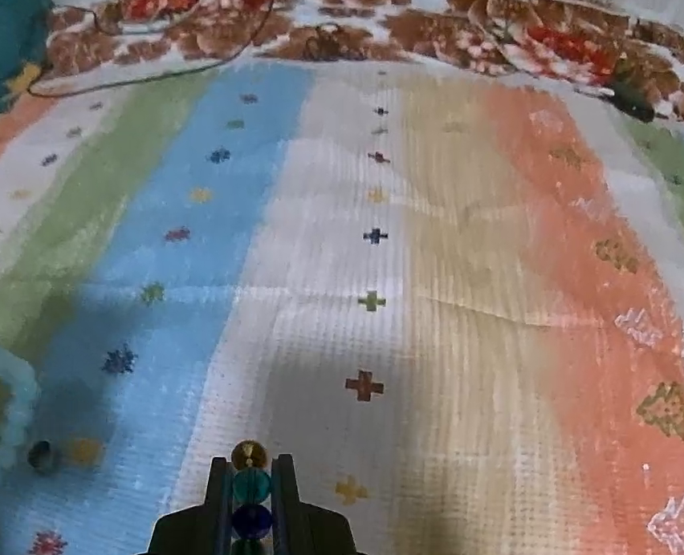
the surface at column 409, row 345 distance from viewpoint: 0.27 m
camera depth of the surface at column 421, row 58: 0.62 m
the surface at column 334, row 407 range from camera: 0.25 m
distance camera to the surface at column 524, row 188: 0.40 m
